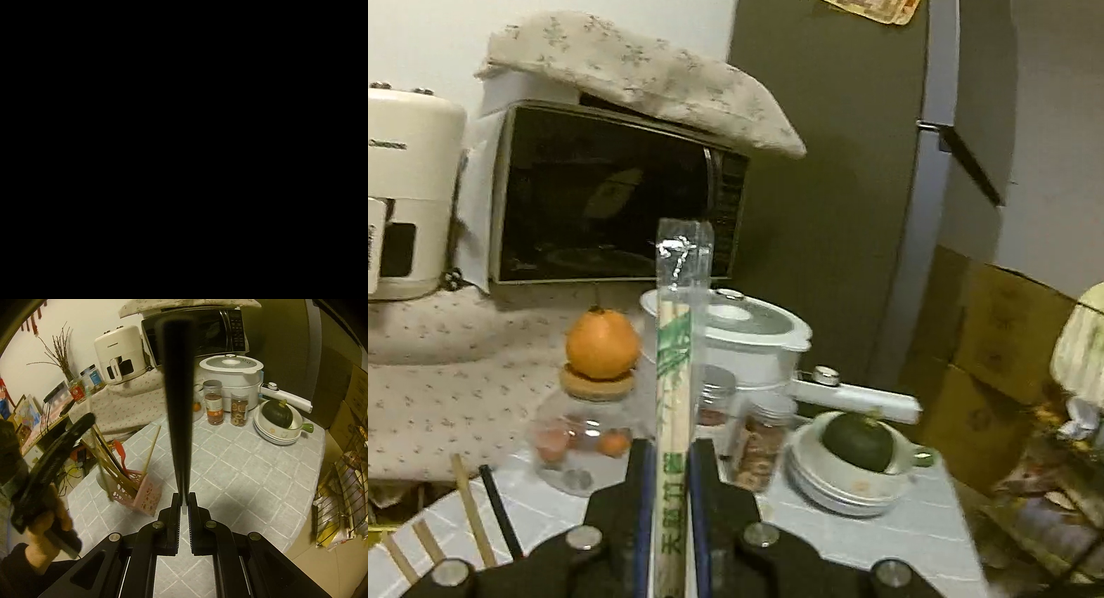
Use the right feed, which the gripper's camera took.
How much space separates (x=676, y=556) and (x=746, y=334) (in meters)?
0.445

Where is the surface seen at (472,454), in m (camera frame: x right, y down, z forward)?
(-0.382, 0.222, 0.516)

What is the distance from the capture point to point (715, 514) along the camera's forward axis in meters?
0.080

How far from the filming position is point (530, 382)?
0.613m

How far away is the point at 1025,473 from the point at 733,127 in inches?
28.78

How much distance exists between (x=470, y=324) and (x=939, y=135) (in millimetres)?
847

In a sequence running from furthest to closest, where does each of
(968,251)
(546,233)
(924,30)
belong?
(968,251)
(924,30)
(546,233)

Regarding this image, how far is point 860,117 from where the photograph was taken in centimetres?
81.1

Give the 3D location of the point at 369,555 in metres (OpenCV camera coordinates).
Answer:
(-0.313, 0.220, 0.222)

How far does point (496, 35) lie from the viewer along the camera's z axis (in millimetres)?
354

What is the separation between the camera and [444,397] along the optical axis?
50.6 centimetres

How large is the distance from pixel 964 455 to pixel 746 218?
0.899 meters

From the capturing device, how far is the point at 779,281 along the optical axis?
37.91 inches

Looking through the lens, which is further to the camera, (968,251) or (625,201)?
(968,251)

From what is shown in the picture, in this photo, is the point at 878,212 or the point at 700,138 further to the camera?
the point at 878,212

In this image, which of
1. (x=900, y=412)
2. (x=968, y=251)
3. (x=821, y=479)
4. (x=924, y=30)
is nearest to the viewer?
(x=821, y=479)

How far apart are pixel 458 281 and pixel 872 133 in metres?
0.791

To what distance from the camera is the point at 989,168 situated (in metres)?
0.977

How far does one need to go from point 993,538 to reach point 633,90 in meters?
0.886

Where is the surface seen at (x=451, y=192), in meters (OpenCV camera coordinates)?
(-0.409, -0.171, 0.523)

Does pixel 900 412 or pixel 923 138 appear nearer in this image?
pixel 900 412

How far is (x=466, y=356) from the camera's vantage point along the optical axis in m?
0.525

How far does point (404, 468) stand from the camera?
0.431 meters
